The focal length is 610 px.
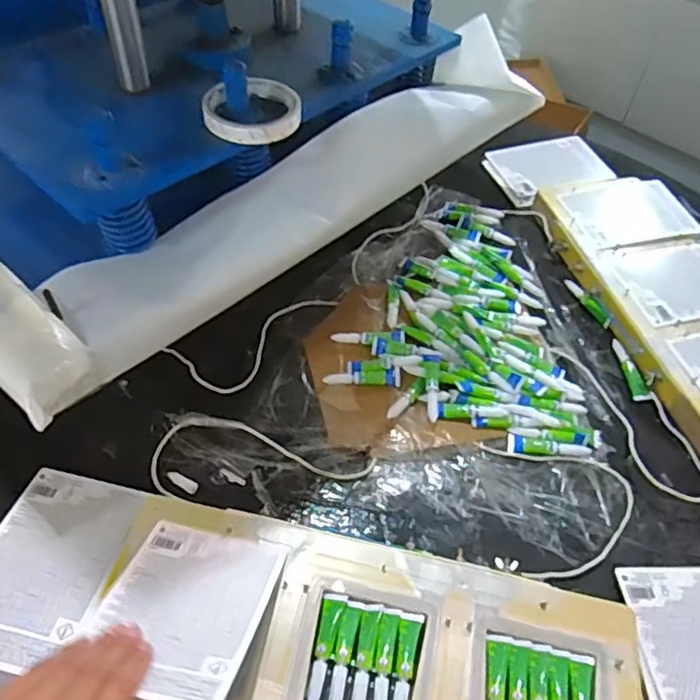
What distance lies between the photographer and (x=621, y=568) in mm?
567

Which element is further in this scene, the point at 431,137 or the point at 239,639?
the point at 431,137

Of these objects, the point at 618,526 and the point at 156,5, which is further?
the point at 156,5

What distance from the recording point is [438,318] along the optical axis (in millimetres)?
709

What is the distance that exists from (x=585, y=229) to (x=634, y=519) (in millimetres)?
396

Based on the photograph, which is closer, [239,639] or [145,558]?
[239,639]

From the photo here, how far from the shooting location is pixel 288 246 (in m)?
0.592

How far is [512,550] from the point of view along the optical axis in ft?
1.897

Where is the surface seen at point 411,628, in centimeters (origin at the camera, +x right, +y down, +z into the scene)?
(4.9, 22.4, 49.3)

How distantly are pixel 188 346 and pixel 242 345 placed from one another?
6.0 centimetres

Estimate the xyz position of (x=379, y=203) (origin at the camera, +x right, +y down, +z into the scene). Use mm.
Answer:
(33, -161, 673)

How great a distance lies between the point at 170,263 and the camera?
55.5cm

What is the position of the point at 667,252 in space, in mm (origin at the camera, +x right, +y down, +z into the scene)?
(408, -126, 789)

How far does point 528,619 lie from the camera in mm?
503

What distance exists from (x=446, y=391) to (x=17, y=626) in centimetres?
43.6

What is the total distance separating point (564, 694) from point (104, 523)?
1.324ft

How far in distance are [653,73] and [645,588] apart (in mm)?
2333

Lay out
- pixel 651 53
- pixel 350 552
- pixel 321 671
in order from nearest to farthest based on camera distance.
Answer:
pixel 321 671, pixel 350 552, pixel 651 53

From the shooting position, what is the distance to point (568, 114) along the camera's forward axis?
212.7cm

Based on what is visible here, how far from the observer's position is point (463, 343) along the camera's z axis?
0.687m

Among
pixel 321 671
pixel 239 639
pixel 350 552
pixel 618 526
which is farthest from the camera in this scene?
pixel 618 526

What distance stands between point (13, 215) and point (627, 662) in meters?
0.671

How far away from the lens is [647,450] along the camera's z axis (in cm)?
65.6
